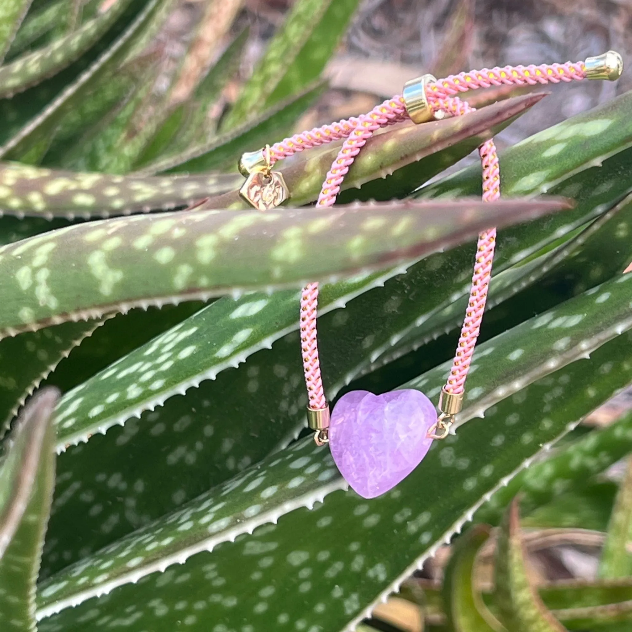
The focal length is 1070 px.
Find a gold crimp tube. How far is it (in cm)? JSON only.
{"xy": [418, 98], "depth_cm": 16.0}
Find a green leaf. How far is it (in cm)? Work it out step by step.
Pixel: (391, 150)
Opposite edges: (209, 203), (540, 97)
Size in pixels = sqrt((540 - 209)^2 + (203 - 97)^2) = 348 px
Real size ≈ 5.1 cm
Distance from the camera = focal length * real size / size in pixels = 1070 * 5.1 / 348 = 15.7 cm
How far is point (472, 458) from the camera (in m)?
0.177
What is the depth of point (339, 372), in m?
0.182
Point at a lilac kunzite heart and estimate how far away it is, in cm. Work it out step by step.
Pixel: (380, 438)
Opposite edges: (343, 476), (422, 393)
Size in pixels = sqrt((422 - 343)^2 + (476 - 393)^2) = 115 px
Real size ≈ 1.8 cm
Distance from the camera = focal length * real size / size in pixels = 1070 * 1.8 / 115 = 16.7 cm
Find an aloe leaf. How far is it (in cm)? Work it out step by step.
Pixel: (187, 357)
Opposite edges: (58, 417), (394, 218)
Size in pixels = sqrt((394 - 58)^2 + (417 - 218)^2) = 391 px
Real size ≈ 5.9 cm
Distance from the camera = focal length * real size / size in pixels = 1070 * 5.9 / 391 = 16.1 cm
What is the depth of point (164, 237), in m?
0.127
